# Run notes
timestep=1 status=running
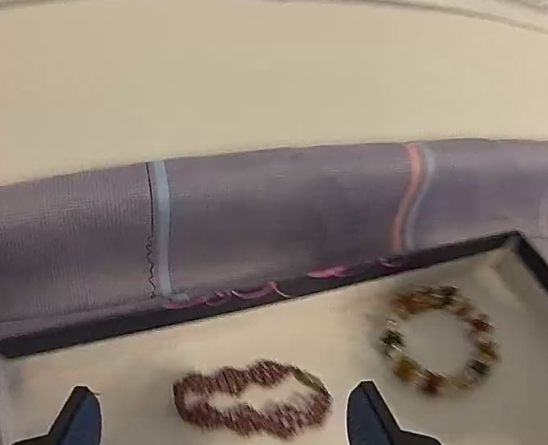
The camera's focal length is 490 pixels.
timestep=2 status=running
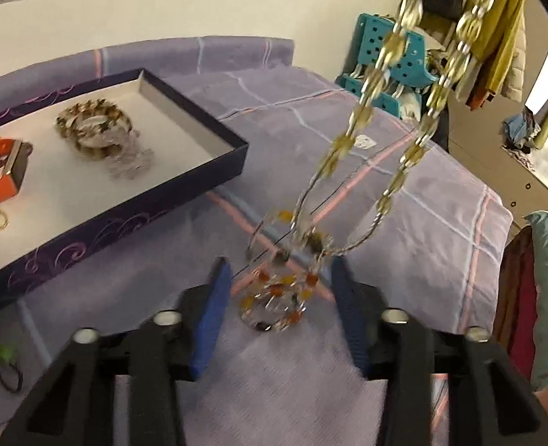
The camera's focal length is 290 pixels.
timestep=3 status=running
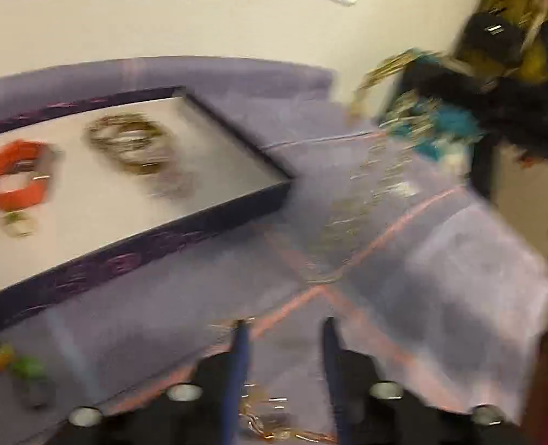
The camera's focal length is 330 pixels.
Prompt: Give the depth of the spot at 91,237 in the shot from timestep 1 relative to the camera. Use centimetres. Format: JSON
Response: {"result_cm": 24.4}

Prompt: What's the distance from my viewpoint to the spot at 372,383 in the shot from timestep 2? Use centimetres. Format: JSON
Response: {"result_cm": 14.4}

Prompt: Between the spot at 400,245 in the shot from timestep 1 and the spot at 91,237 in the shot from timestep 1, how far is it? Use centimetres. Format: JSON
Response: {"result_cm": 20.8}

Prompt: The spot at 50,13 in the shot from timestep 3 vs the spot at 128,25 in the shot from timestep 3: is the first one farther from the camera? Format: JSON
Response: {"result": false}

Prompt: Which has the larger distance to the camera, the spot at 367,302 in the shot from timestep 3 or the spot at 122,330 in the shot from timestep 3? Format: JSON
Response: {"result": "spot at 367,302 in the shot from timestep 3"}

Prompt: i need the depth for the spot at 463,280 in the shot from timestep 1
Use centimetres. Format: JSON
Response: {"result_cm": 27.7}

